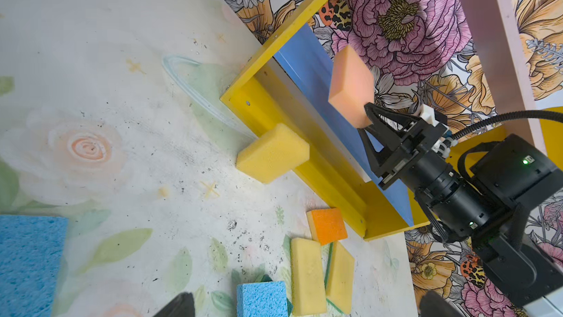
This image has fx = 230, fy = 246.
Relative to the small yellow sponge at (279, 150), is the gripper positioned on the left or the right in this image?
right
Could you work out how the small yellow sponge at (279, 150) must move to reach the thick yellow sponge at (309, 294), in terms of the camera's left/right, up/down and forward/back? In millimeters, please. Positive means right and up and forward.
[45, -226, 43]
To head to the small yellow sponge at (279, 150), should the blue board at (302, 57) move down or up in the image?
down
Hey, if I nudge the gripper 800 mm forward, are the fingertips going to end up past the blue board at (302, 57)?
yes
